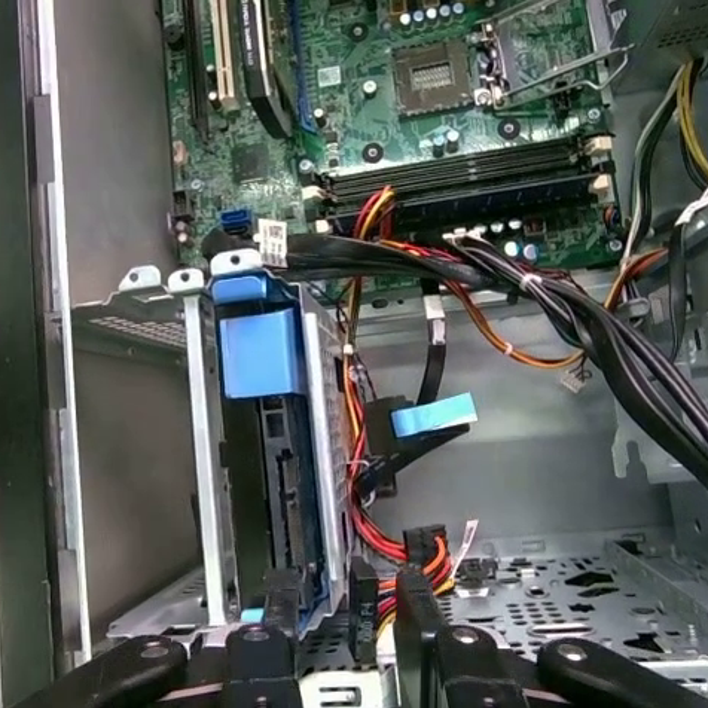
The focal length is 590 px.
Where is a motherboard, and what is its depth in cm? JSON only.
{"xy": [308, 104], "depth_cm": 33.8}
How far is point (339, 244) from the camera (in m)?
0.257
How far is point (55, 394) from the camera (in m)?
0.190
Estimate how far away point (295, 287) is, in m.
0.203
